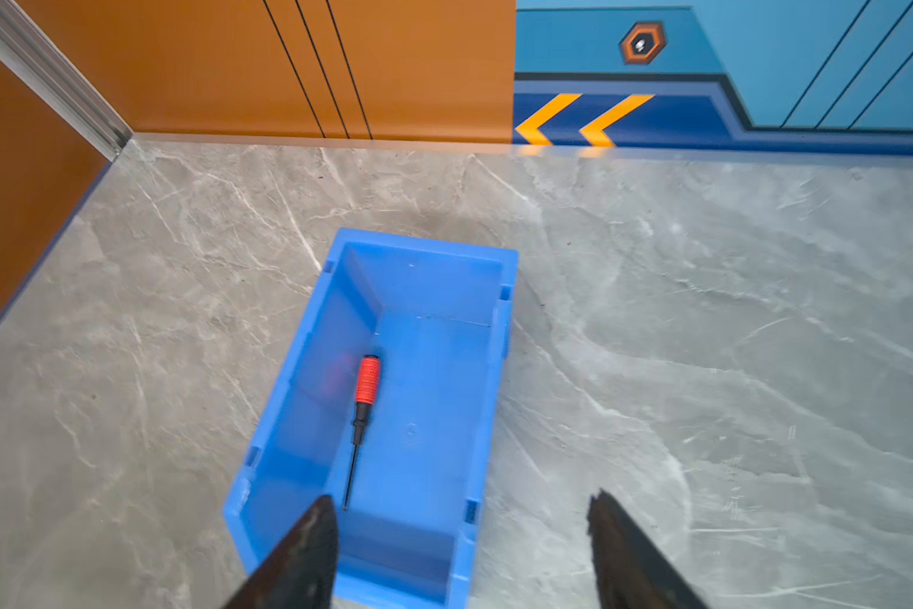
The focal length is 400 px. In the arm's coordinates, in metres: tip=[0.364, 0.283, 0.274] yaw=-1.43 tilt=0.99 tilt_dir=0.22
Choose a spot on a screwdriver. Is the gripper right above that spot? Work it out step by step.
Screwdriver: pixel (368, 368)
Where the gripper would land: (496, 525)
Gap right in the picture ≈ -0.112 m
Gap up in the picture ≈ 0.119 m
Picture right, in the arm's axes = (cos(yaw), sin(yaw)) = (cos(-1.43), sin(-1.43)) = (0.140, -0.990)
Picture up, in the arm's axes = (-sin(yaw), cos(yaw)) = (0.990, 0.140)
Move = gap right × picture right + gap up × picture up = -0.112 × (0.140, -0.990) + 0.119 × (0.990, 0.140) = (0.102, 0.128) m
Target = tip + move = (0.364, 0.283) + (0.102, 0.128) = (0.466, 0.411) m
Length of the move = √(0.102² + 0.128²) = 0.164 m
Lined up (within 0.02 m)? 0.164 ≥ 0.02, so no
